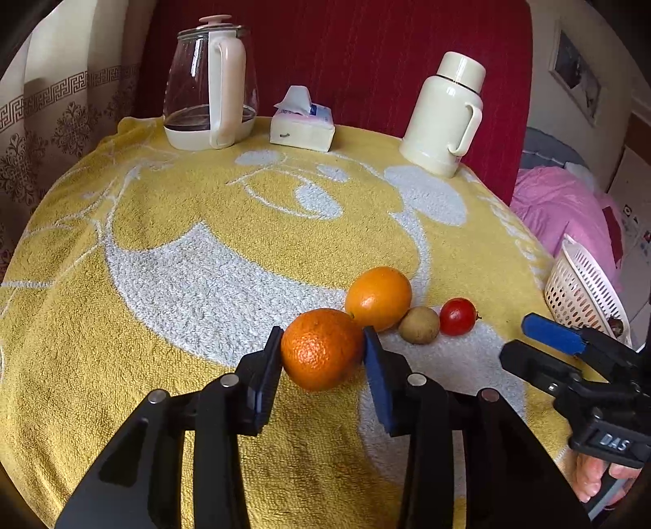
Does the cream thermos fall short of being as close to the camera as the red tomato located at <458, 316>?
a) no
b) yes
b) yes

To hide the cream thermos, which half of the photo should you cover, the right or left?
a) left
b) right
b) right

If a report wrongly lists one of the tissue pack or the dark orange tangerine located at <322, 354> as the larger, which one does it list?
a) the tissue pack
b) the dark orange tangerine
b) the dark orange tangerine

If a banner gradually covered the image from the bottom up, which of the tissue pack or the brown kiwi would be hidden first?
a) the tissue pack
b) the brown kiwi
b) the brown kiwi

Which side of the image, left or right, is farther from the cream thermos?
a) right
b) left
b) left

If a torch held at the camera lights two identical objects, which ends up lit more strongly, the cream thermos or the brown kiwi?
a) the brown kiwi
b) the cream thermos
a) the brown kiwi

